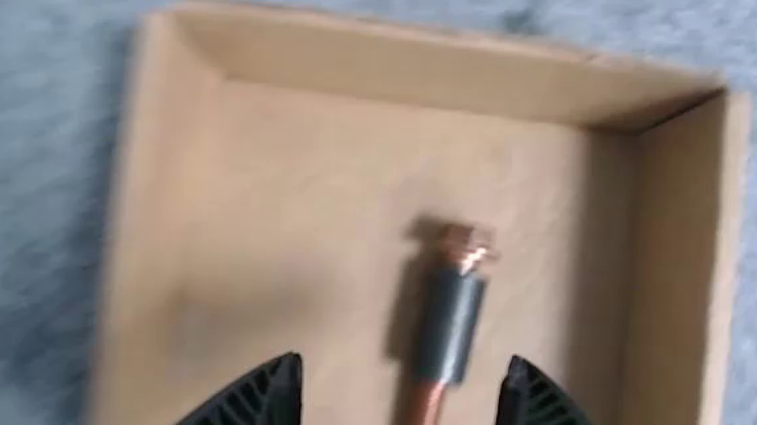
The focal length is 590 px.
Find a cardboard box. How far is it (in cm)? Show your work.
Position in the image: (441, 54)
Endpoints: (111, 257), (728, 336)
Size in the image = sqrt((728 - 111)**2 + (336 - 257)**2) = 622 px
Physical size ~ 16.0 cm
Depth = focal length * physical size / size in the image = 590 * 16.0 / 622 = 15.2 cm
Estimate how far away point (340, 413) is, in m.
0.19
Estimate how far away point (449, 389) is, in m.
0.19
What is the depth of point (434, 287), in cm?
18.6
